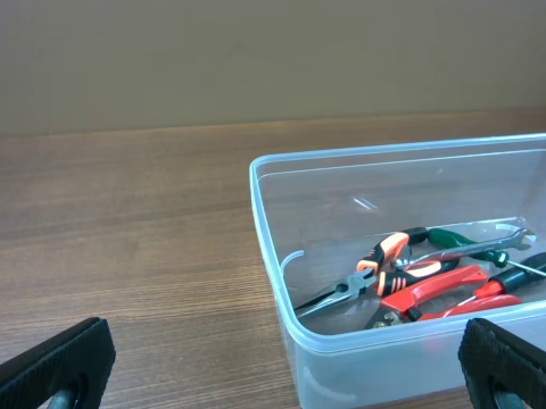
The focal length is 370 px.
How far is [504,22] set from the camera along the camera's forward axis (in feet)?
1.916

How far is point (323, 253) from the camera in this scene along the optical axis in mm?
357

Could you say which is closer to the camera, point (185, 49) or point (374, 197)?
point (374, 197)

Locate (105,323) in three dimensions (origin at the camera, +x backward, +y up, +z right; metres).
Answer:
(-0.096, -0.030, -0.043)

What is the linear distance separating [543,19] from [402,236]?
1.737 feet

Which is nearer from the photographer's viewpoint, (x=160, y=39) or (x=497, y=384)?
(x=497, y=384)

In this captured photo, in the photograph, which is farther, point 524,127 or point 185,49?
point 524,127

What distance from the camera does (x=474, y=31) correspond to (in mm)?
586

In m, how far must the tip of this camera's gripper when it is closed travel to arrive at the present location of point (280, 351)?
0.193

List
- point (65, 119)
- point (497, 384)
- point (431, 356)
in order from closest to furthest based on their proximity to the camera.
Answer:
1. point (497, 384)
2. point (431, 356)
3. point (65, 119)

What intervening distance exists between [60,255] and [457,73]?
64.9 cm

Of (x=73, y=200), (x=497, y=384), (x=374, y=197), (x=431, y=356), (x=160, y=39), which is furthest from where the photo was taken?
(x=160, y=39)

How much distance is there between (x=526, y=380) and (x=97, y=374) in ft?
0.310

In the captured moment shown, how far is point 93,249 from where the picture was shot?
14.42 inches

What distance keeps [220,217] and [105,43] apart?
0.323 metres

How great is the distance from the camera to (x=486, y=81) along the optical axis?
2.099 feet

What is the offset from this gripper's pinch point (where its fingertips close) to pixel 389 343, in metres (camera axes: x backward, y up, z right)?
(-0.085, -0.035, 0.054)

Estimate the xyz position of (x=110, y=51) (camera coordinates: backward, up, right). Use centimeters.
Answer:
(-53.3, 21.7, -23.0)

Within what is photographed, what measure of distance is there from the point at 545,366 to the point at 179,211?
1.255 feet

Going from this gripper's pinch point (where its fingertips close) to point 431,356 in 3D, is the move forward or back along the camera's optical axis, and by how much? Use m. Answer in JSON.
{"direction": "forward", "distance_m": 0.106}

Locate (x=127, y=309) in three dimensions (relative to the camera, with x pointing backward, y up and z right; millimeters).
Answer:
(-306, -86, -118)

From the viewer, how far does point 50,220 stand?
15.93 inches

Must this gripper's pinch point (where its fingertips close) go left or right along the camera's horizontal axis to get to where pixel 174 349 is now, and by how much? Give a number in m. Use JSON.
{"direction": "left", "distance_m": 0.076}

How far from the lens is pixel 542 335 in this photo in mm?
215

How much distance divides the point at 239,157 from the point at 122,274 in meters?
0.236

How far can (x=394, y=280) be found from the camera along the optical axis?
1.024ft

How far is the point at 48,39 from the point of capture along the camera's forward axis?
1.685ft
